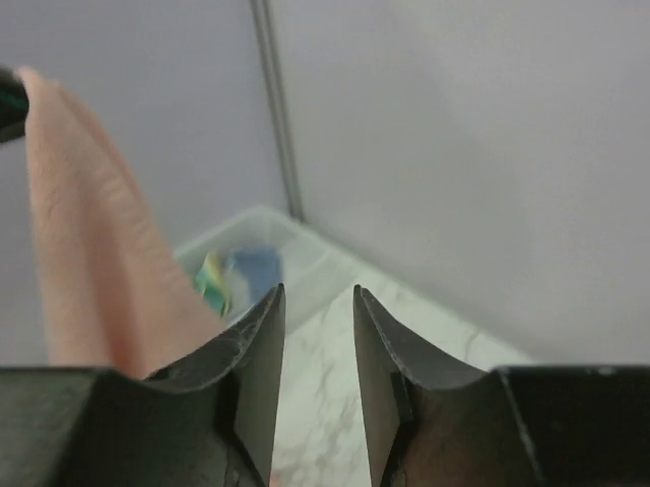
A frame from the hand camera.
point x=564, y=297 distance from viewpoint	58.6 cm.
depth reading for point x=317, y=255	90.8 cm.
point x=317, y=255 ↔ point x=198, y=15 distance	52.0 cm.
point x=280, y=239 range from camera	92.3 cm.
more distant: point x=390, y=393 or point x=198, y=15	Point x=198, y=15.
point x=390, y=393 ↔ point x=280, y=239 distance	84.9 cm.
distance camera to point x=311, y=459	62.5 cm.
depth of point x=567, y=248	54.7 cm.
